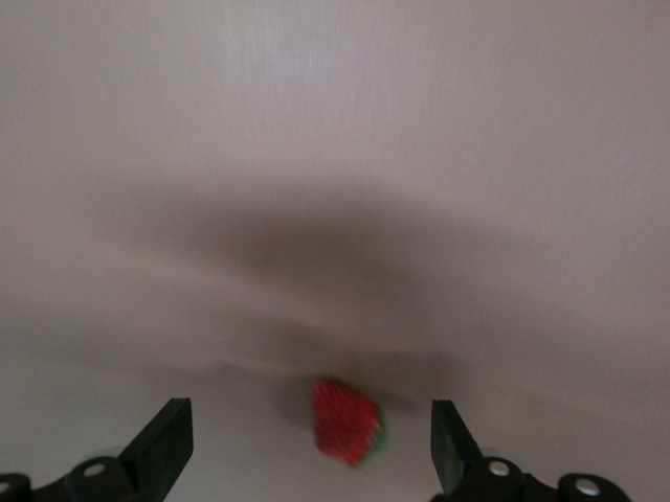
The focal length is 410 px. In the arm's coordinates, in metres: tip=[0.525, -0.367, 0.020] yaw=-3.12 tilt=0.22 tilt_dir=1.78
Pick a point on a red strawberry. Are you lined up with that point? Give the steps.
Red strawberry: pixel (348, 417)
Spot straight below the gripper: (313, 373)
Gap right in the picture ≈ 0.015 m
Gap up in the picture ≈ -0.011 m
Picture right, in the arm's axes = (cos(yaw), sin(yaw)) = (cos(-3.12), sin(-3.12)) = (-1.000, -0.022)
Picture up, in the arm's axes = (-sin(yaw), cos(yaw)) = (0.022, -1.000)
Move = gap right * picture right + gap up * picture up = 0.015 * (-1.000, -0.022) + (-0.011) * (0.022, -1.000) = (-0.015, 0.011) m
New position = tip + move = (0.525, -0.367) + (-0.015, 0.011) = (0.510, -0.356) m
Length of the move = sqrt((-0.015)^2 + 0.011^2) = 0.019 m
Lined up (within 0.02 m)? 0.019 < 0.02, so yes
